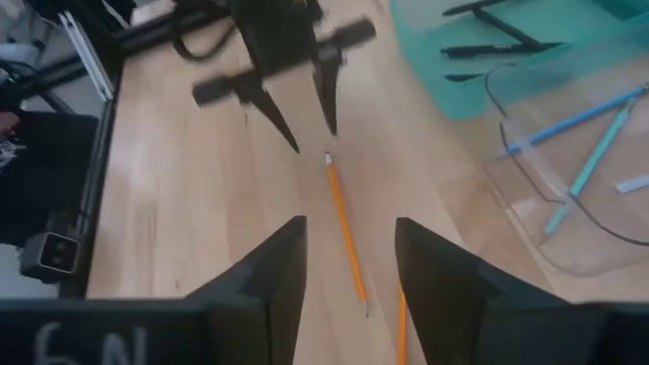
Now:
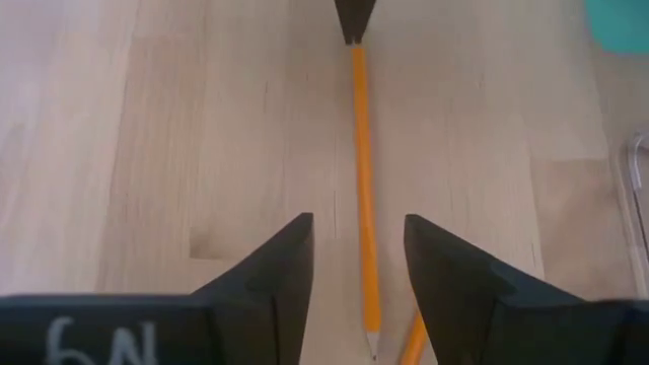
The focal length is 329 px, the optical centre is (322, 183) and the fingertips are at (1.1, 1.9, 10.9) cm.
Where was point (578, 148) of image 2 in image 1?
[459, 171]
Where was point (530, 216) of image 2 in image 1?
[445, 213]
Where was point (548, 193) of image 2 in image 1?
[450, 198]
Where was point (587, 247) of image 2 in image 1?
[481, 219]
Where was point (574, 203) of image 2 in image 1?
[466, 199]
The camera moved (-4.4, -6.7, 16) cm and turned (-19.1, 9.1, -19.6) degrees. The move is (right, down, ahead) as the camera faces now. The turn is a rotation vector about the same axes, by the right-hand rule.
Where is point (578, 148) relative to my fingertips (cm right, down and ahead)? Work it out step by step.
Match in image 1: (459, 171)
Lens distortion: small
Corrected for the turn = (459, 171) rotated by (19.1, -9.1, 19.6) degrees = (421, 101)
Parallax in x = 421 - 578 = -157 px
Pixels from centre = 421 - 322 = 99 px
Depth = (focal length * move right - pixels from centre * move ahead) / parallax = (329 * (-4.4) - 99 * 16) / (-157) = (-1447.6 - 1584) / (-157) = -3031.6 / (-157) = 19.3 cm
Right of the camera ~ 15.2 cm
Down from the camera ~ -2.0 cm
From the fingertips = (right, down, depth) - fingertips = (15.2, -2.0, 19.3) - (1.1, 1.9, 10.9) = (14.1, -3.9, 8.4) cm
Between the fingers? no
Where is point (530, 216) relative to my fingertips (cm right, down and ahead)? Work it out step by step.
Match in image 1: (445, 213)
Lens distortion: small
Corrected for the turn = (445, 213) rotated by (19.1, -9.1, 19.6) degrees = (391, 135)
Parallax in x = 391 - 530 = -139 px
Pixels from centre = 391 - 322 = 69 px
Depth = (focal length * move right - pixels from centre * move ahead) / parallax = (329 * (-4.4) - 69 * 16) / (-139) = (-1447.6 - 1104) / (-139) = -2551.6 / (-139) = 18.4 cm
Right of the camera = (x - centre x) * depth / focal length = (530 - 322) * 18.4 / 329 = 11.6 cm
Down from the camera = (y - centre y) * depth / focal length = (216 - 183) * 18.4 / 329 = 1.8 cm
From the fingertips = (right, down, depth) - fingertips = (11.6, 1.8, 18.4) - (1.1, 1.9, 10.9) = (10.5, -0.1, 7.5) cm
Between the fingers? no
